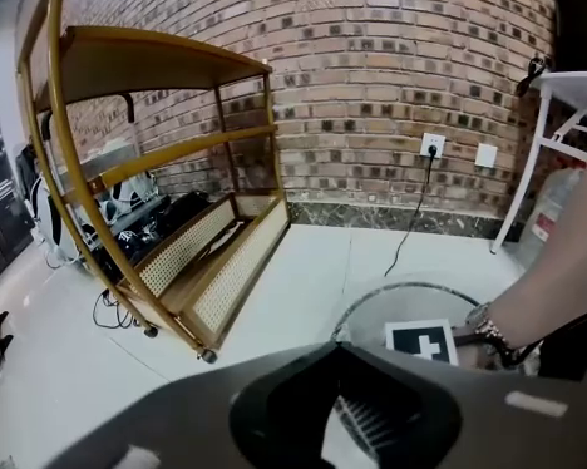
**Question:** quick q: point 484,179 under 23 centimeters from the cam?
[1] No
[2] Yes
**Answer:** [1] No

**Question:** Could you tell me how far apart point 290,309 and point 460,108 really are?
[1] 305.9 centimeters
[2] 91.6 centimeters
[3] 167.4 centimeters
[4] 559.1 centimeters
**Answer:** [2] 91.6 centimeters

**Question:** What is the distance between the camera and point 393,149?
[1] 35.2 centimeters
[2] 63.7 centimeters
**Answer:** [2] 63.7 centimeters

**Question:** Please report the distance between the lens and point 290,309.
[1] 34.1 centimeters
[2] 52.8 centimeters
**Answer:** [2] 52.8 centimeters

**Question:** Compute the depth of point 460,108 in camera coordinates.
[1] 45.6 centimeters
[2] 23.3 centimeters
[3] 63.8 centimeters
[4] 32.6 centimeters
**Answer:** [1] 45.6 centimeters

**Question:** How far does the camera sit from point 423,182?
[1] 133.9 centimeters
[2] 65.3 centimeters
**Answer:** [2] 65.3 centimeters

